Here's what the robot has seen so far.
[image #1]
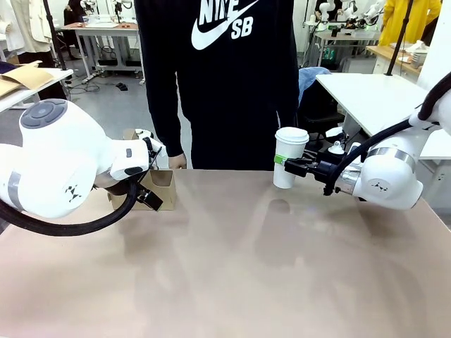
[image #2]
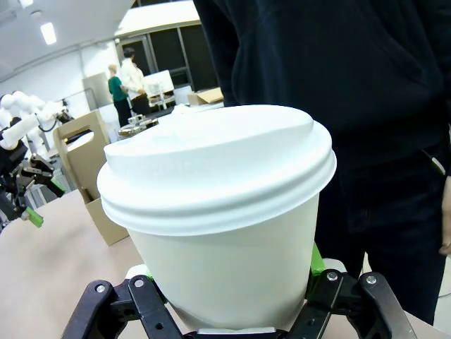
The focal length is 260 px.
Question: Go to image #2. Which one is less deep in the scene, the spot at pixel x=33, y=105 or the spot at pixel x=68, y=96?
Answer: the spot at pixel x=33, y=105

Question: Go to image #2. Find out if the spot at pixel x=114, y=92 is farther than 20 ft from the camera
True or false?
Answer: false

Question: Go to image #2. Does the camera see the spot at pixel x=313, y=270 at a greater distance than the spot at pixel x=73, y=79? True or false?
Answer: false

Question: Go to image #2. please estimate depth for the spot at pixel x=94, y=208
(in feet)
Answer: about 1.3 ft

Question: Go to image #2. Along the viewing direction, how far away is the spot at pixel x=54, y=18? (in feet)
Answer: about 8.9 ft

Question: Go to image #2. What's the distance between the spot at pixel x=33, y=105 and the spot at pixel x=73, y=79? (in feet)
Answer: about 13.8 ft

